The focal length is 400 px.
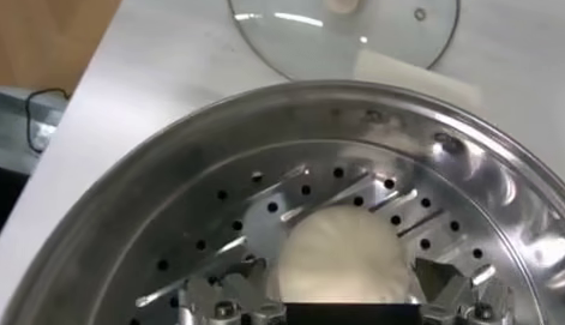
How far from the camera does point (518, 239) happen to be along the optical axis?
21.7cm

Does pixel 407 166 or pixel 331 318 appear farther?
pixel 407 166

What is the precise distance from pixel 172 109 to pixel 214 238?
22.5 centimetres

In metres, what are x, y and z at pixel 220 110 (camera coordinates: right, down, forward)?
(-0.030, -0.025, 0.198)

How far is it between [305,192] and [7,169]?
33.68 inches

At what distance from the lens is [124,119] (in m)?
0.43

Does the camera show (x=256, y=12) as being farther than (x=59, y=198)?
Yes

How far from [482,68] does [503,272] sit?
305 mm

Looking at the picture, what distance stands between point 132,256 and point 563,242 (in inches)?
9.46

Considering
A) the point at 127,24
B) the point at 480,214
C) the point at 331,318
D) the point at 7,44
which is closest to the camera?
the point at 331,318

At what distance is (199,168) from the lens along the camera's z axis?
0.795 ft

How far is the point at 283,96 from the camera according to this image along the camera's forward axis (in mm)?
201

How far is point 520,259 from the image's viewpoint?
0.721 ft

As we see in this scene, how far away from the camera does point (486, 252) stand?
23.7cm

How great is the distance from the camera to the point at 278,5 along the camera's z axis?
470 millimetres

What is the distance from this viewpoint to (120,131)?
427 millimetres

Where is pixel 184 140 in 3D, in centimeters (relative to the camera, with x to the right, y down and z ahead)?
(-4.6, -1.0, 19.5)

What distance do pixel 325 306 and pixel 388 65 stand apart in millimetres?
147

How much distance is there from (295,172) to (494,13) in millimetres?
391

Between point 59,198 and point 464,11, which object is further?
point 464,11

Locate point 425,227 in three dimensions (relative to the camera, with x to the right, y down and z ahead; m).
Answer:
(0.093, 0.042, 0.250)

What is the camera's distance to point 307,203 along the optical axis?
254 mm

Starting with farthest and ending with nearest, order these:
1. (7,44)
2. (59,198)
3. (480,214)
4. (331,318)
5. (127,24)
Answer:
(7,44), (127,24), (59,198), (480,214), (331,318)
